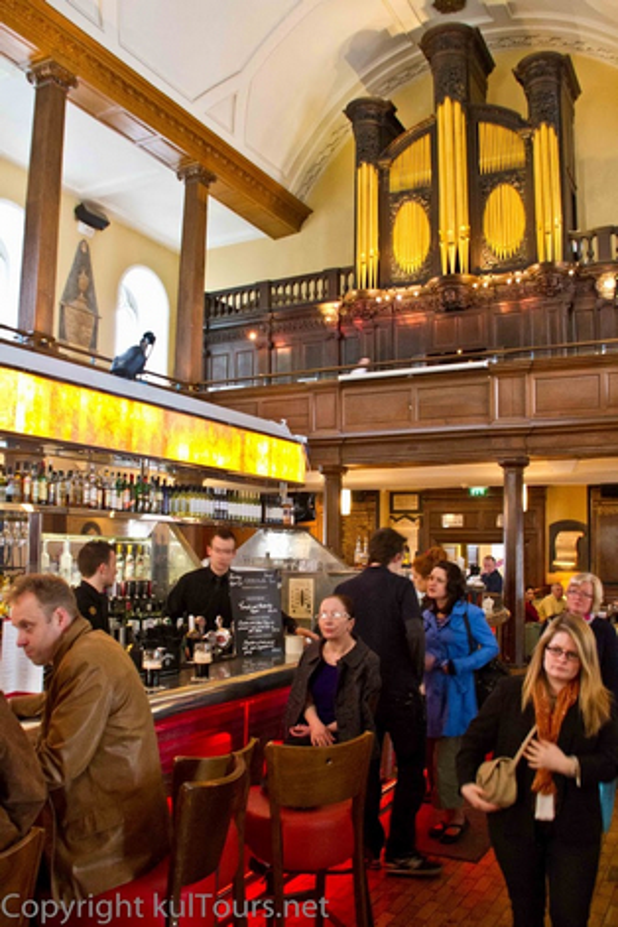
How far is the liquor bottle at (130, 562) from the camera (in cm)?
527.3
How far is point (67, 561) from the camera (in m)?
5.18
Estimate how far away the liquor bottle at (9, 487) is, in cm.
534.0
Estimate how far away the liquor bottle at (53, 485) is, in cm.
564.5
